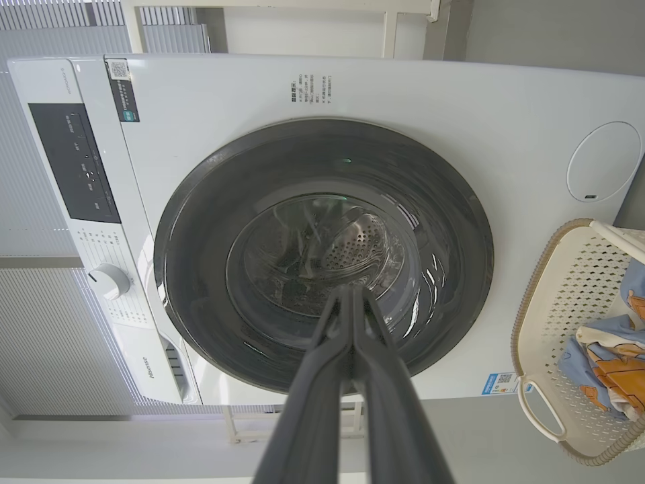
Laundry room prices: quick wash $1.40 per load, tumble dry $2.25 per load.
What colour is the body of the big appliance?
White
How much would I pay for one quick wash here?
One quick wash costs $1.40.
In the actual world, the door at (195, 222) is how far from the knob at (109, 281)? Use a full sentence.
The actual distance between the door at (195, 222) and the knob at (109, 281) is close to 180 millimetres.
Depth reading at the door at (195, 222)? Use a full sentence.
From the viewpoint of this photo, the door at (195, 222) is 419 millimetres away.
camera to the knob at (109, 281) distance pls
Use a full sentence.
In camera coordinates, the knob at (109, 281) has a depth of 488 millimetres.
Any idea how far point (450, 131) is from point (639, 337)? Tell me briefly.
The Euclidean distance from point (450, 131) to point (639, 337) measures 346 millimetres.
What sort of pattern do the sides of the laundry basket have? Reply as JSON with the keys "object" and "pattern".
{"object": "laundry basket", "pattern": "rows of small holes"}
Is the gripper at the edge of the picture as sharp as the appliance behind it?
No, the gripper looks blurrier than the appliance behind it.
